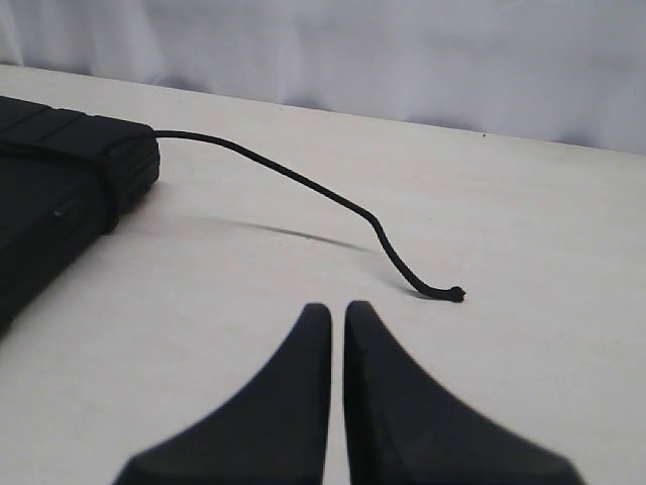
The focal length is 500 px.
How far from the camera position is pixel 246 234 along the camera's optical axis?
1.478ft

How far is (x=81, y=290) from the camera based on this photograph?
1.226 ft

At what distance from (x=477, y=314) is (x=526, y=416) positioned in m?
0.089

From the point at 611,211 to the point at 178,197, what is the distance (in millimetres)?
463

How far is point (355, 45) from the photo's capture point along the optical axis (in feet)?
2.193

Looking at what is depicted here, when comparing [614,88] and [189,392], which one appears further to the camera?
[614,88]

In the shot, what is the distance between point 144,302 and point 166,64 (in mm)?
463

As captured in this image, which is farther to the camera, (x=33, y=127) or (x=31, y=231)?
(x=33, y=127)

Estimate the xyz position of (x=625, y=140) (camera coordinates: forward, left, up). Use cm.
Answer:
(68.7, -41.4, 11.2)

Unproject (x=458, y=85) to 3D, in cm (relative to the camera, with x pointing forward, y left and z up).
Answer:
(67.8, -18.5, 18.6)

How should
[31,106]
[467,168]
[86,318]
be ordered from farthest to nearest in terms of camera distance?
1. [467,168]
2. [31,106]
3. [86,318]

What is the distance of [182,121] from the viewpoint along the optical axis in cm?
63.6

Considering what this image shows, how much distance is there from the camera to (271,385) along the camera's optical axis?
7.9 cm

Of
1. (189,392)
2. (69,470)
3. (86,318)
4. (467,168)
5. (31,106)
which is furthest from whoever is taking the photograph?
(467,168)

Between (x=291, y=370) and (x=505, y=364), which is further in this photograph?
(x=505, y=364)

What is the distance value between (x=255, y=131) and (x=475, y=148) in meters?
0.288

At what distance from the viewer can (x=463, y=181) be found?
22.70 inches

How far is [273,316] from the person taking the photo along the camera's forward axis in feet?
1.213

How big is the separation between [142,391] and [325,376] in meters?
0.259

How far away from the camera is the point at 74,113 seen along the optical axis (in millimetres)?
479

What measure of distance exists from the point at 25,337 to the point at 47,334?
0.013 meters

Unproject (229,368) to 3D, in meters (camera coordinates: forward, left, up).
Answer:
(0.329, 0.061, -0.096)

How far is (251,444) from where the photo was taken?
60 millimetres
